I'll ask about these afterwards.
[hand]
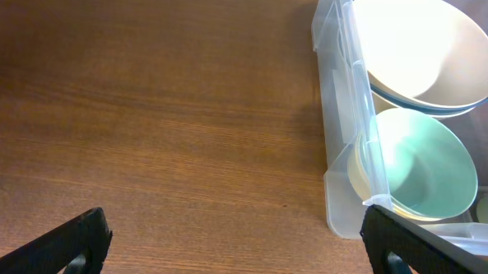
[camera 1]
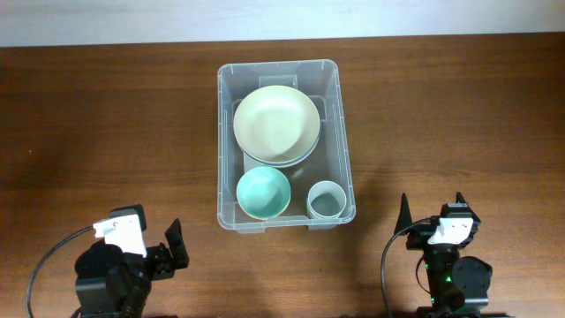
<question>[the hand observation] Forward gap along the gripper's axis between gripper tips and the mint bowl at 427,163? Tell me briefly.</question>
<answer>Around 0.191 metres to go.</answer>
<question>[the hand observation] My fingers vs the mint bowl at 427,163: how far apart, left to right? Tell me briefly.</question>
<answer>0.224 metres right or so.</answer>
